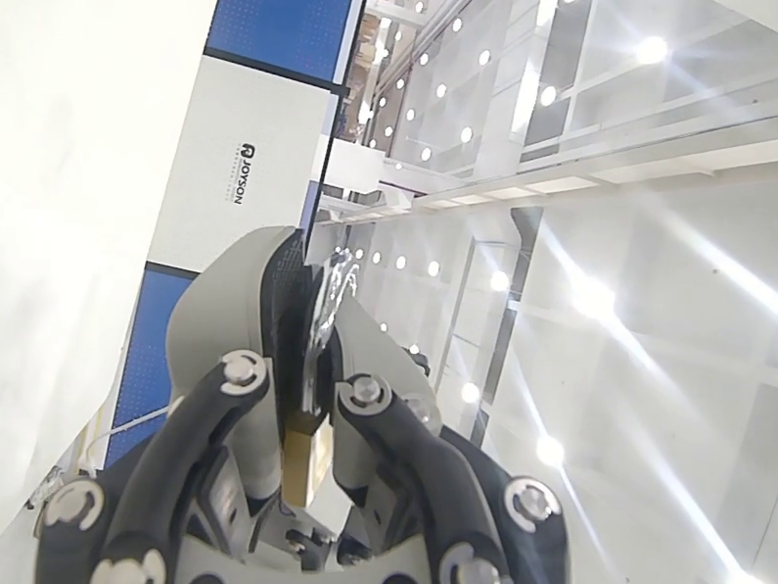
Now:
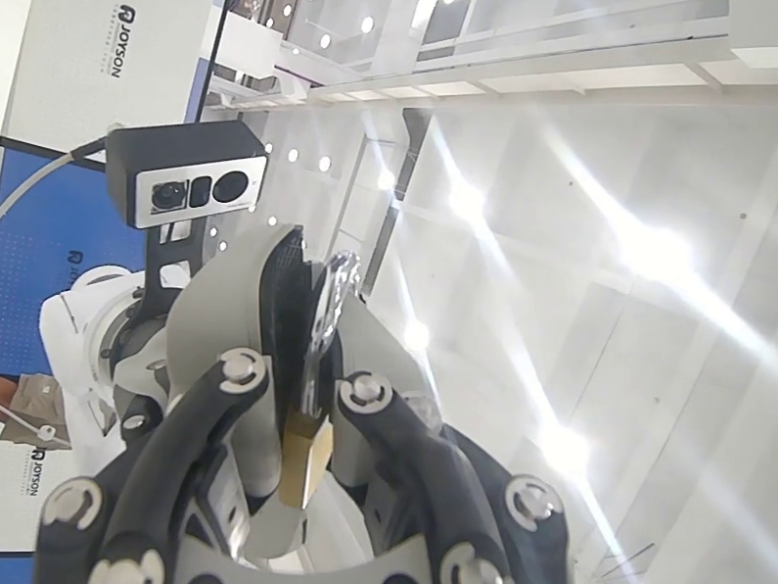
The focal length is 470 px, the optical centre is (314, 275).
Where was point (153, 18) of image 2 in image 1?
[269, 151]
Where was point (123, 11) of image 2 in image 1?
[245, 148]
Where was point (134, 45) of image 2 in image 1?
[254, 175]
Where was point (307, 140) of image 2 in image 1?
[414, 247]
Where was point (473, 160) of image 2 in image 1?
[594, 255]
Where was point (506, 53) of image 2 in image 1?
[616, 144]
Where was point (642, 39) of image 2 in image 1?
[769, 113]
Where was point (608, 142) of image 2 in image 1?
[751, 223]
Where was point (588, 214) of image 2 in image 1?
[742, 304]
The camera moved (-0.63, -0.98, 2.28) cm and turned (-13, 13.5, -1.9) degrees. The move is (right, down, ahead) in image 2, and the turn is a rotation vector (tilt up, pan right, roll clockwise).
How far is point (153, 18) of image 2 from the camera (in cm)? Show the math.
Same point in image 1: (269, 151)
Lens distortion: small
With the camera's turn undone = (269, 151) rotated by (13, -13.5, 1.9) degrees = (149, 12)
Shift in y = 12 - 18 = -6 px, too small to triangulate
Depth by eye ~ 268.5 cm
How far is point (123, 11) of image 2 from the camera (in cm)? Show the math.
Same point in image 1: (245, 148)
Lens distortion: small
With the camera's turn undone = (245, 148) rotated by (13, -13.5, 1.9) degrees = (119, 5)
Shift in y = 5 - 11 = -6 px, too small to triangulate
Depth by eye ~ 262.9 cm
